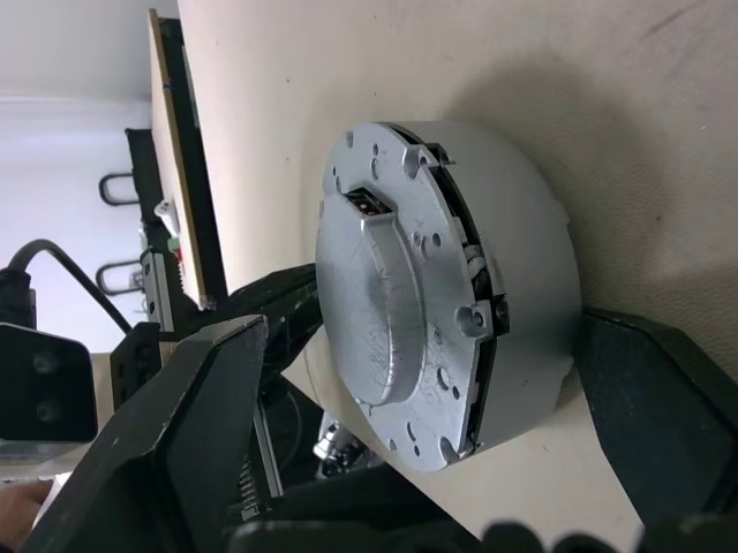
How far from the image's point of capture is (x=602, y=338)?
0.272 feet

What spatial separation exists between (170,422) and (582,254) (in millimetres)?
83

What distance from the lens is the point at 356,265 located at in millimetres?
108

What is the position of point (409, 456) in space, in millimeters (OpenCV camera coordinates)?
(12, 46, 114)

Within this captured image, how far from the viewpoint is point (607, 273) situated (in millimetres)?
92

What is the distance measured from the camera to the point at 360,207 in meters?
0.105

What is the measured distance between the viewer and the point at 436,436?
3.90 inches

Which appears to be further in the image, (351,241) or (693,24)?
(351,241)

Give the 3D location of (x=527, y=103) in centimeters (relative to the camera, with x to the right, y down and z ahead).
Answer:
(3.7, -3.9, 10.2)

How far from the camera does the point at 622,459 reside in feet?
0.265

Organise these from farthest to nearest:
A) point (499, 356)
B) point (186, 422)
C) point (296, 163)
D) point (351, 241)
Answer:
point (296, 163) > point (351, 241) > point (499, 356) > point (186, 422)

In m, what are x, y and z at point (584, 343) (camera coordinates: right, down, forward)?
(0.043, 0.013, 0.088)

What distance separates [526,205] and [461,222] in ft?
0.043

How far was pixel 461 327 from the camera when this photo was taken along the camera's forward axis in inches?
3.32

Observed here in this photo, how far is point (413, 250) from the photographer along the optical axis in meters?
0.095

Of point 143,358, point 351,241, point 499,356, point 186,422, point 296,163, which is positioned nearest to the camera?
point 186,422

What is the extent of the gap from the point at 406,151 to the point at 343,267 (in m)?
0.037

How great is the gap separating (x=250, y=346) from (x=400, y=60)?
10.3 cm

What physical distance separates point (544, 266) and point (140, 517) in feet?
0.249

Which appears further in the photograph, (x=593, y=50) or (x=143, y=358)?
(x=143, y=358)

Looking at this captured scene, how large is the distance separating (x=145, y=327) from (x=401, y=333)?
119mm

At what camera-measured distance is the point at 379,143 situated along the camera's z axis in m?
0.101

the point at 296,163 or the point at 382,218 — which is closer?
the point at 382,218
